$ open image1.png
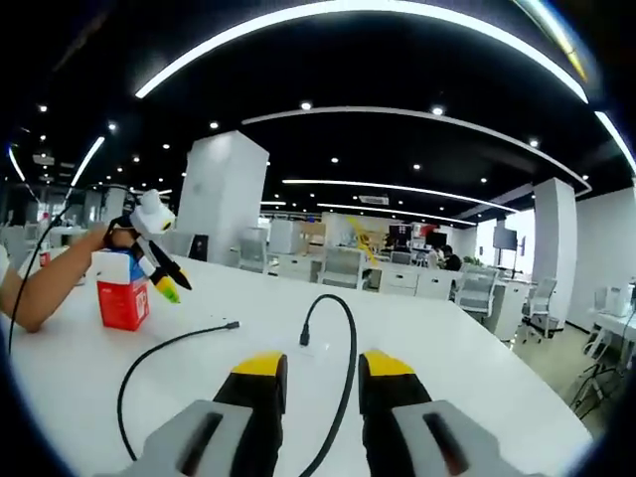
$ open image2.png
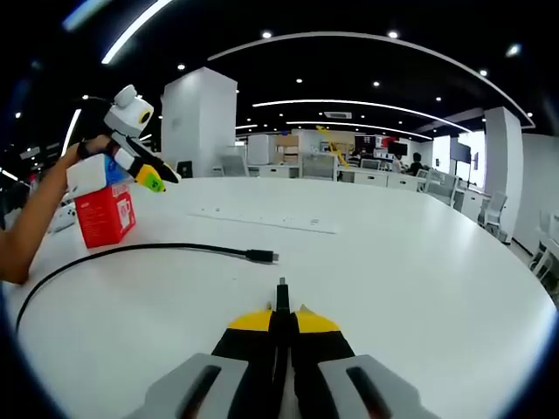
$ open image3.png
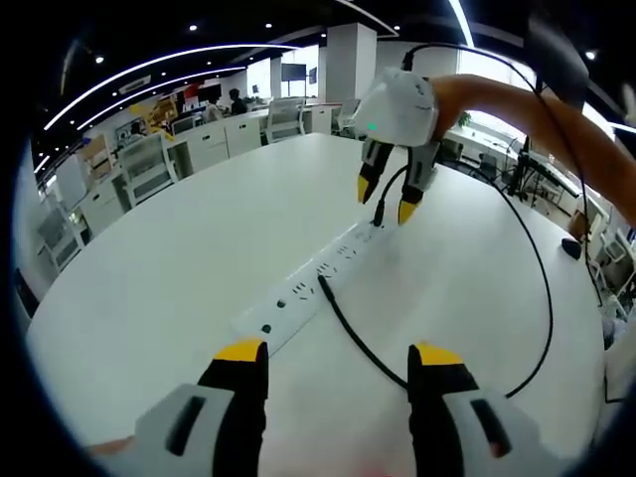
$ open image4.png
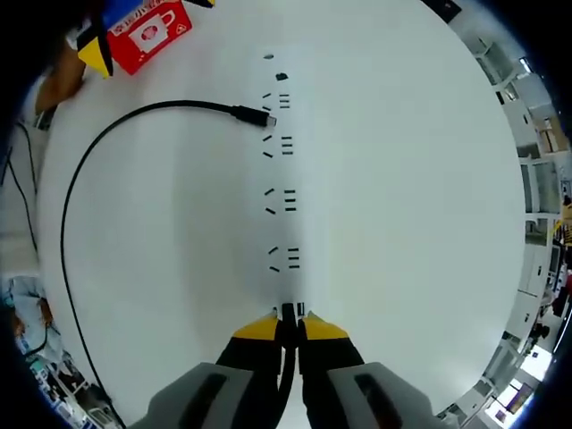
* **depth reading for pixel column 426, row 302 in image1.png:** 2.5ft.
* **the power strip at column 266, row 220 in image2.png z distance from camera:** 1.0ft.
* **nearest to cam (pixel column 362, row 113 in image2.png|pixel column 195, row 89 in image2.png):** Pixel column 195, row 89 in image2.png.
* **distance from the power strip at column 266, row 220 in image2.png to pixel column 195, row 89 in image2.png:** 10.6ft.
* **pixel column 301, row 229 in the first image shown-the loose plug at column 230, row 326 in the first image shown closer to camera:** The loose plug at column 230, row 326 in the first image shown.
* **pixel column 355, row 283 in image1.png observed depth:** 7.0ft.
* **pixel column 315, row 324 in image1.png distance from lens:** 1.6ft.
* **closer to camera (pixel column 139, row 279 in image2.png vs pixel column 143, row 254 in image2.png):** Pixel column 139, row 279 in image2.png.
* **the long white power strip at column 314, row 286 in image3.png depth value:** 0.8ft.
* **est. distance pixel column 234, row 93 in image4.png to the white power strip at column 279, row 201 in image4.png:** 0.3ft.
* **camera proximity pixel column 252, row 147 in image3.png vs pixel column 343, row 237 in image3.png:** Pixel column 343, row 237 in image3.png.
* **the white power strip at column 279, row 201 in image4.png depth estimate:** 0.4ft.
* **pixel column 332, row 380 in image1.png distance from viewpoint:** 0.9ft.
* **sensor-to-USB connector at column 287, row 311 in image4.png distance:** 0.4ft.
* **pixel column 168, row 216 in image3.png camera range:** 1.2ft.
